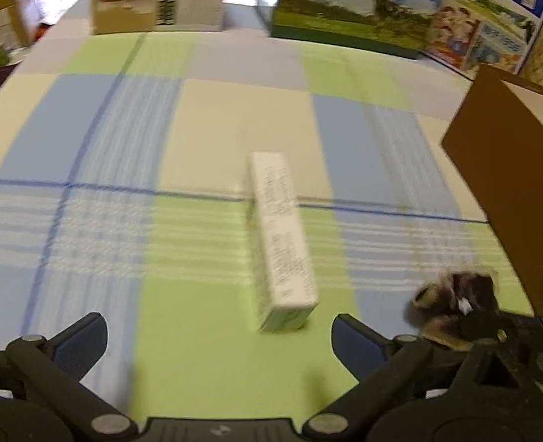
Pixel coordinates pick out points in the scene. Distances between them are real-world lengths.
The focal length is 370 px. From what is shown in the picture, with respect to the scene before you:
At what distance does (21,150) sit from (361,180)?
12.28 inches

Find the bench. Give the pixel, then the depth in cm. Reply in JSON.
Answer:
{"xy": [111, 209], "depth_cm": 25.8}

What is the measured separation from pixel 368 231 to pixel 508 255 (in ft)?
0.548

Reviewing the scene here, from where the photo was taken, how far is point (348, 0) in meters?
0.466

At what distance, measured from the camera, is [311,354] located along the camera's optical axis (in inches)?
8.83

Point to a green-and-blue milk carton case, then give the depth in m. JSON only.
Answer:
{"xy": [350, 5], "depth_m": 0.474}

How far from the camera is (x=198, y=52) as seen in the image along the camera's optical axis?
0.426 m

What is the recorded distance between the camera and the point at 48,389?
62 millimetres

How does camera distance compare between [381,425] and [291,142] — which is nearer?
[381,425]

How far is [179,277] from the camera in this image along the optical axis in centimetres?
23.8

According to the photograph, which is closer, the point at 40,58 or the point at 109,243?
the point at 109,243

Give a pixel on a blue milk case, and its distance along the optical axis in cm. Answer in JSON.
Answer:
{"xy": [495, 10], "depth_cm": 48.2}

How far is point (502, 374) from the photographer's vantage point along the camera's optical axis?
77mm

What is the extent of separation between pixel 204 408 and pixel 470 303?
0.588ft

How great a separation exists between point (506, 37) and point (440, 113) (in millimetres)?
258

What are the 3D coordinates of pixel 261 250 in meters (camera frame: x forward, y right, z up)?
(0.226, -0.006, -0.018)

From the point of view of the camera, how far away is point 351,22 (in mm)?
498

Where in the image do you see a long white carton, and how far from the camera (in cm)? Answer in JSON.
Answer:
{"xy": [283, 249], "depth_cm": 21.8}

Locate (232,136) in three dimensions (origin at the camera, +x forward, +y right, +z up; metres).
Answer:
(0.337, -0.035, 0.078)

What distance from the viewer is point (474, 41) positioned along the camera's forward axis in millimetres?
542
